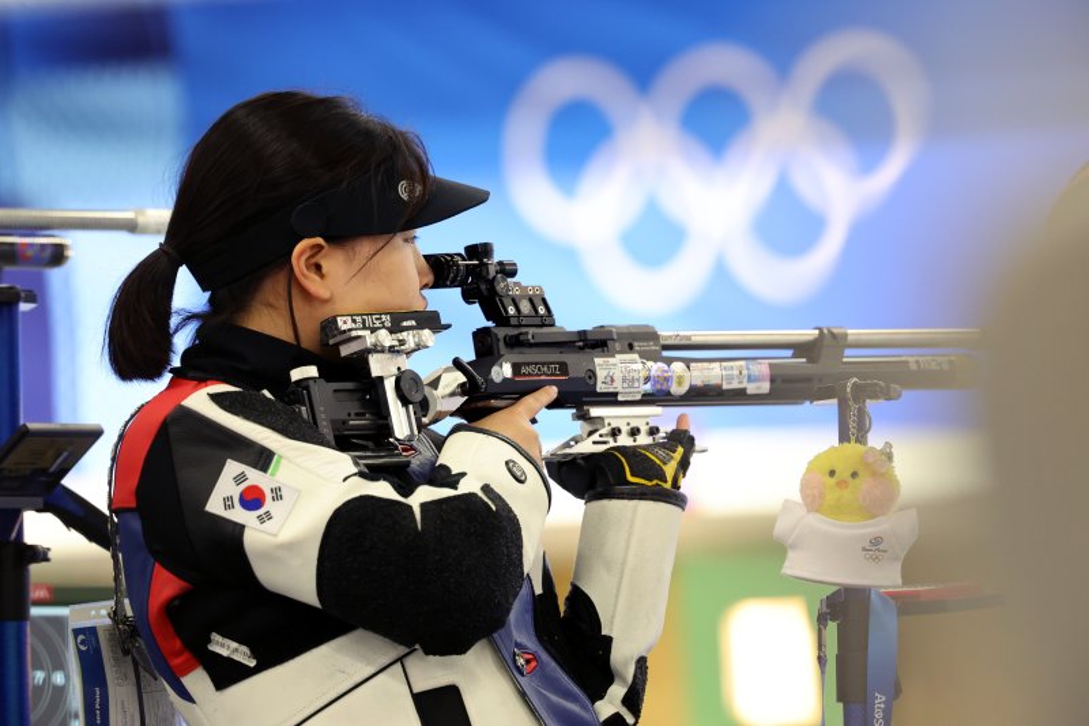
As far as I can tell, the rifle barrel seen at x=814, y=334 is 2.17m from the camera.
Along the camera's viewing axis, the yellow plush chick toy is 1.93m out.
Seen from the camera, the black and yellow glove seen at x=628, y=465 lies at a depth of 1.83m.
The depth of the black visor cap is 1.71m.
